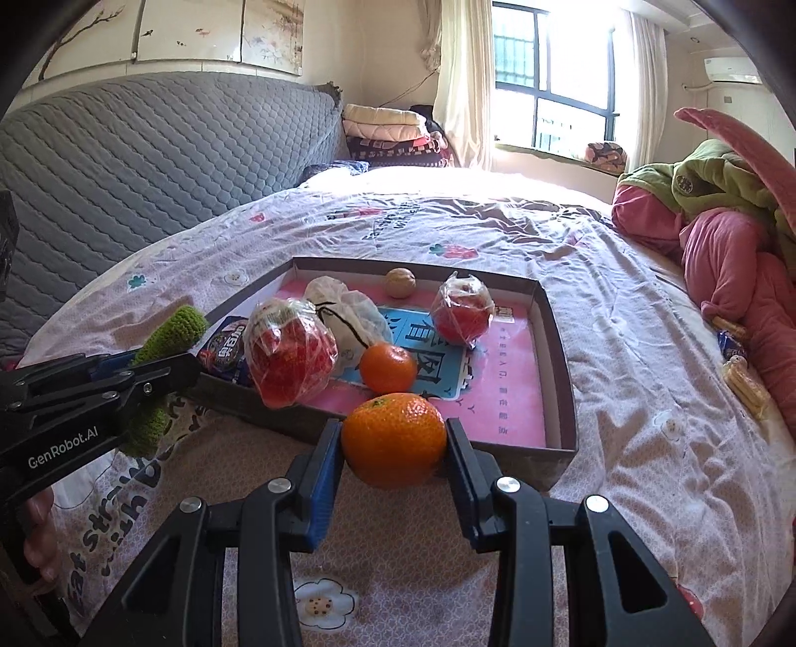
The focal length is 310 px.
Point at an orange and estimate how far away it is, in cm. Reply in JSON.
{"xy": [393, 436], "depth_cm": 9.7}
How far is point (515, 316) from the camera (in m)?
0.286
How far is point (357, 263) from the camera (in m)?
0.350
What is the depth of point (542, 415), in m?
0.180
